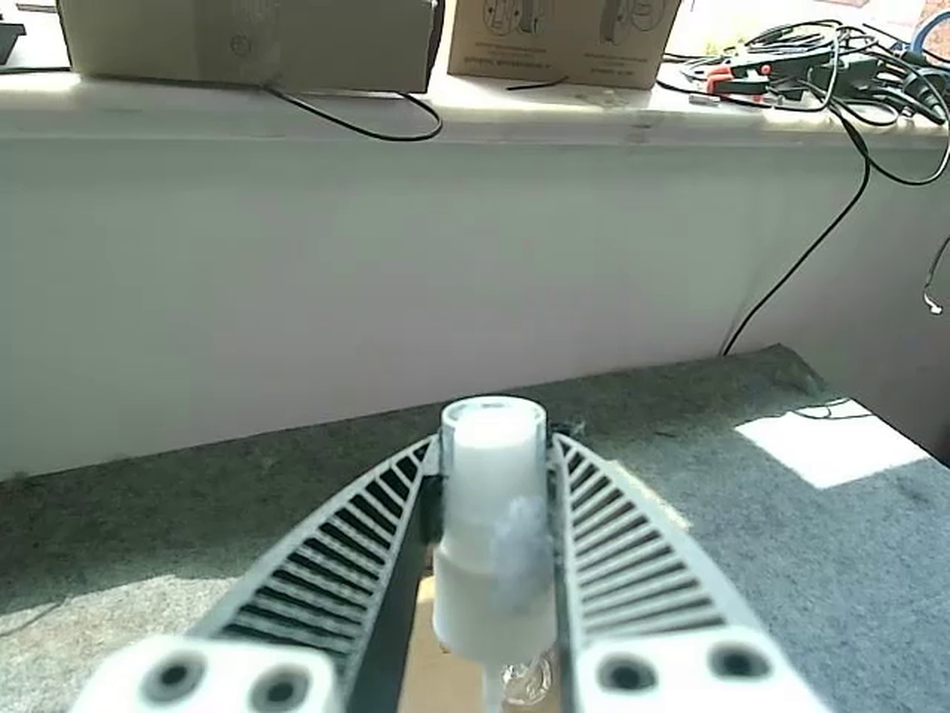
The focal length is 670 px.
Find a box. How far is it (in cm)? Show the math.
Position in the image: (294, 45)
Edges: (67, 46), (435, 46)
Apparent span = 435 − 67 = 368 px
Real span ≈ 17.9 cm
Distance from the camera = focal length × real span ÷ apparent span = 670 × 17.9 ÷ 368 = 32.6 cm
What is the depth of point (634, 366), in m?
0.69
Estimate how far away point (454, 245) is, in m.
0.51
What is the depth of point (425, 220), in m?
0.48
